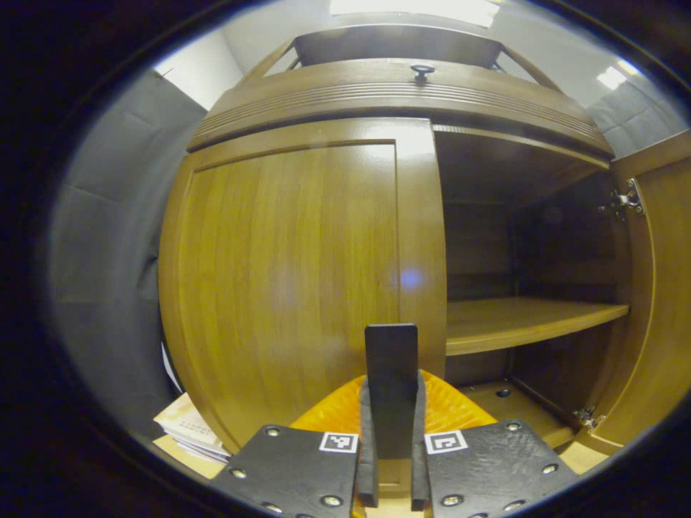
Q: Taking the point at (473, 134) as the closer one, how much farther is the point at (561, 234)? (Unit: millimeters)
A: 104 millimeters
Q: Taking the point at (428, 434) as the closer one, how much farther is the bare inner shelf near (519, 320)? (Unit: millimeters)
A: 146 millimeters
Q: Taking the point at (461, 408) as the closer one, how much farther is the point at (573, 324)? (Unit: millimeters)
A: 66 millimeters
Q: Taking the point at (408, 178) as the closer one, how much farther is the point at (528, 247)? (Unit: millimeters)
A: 229 millimeters
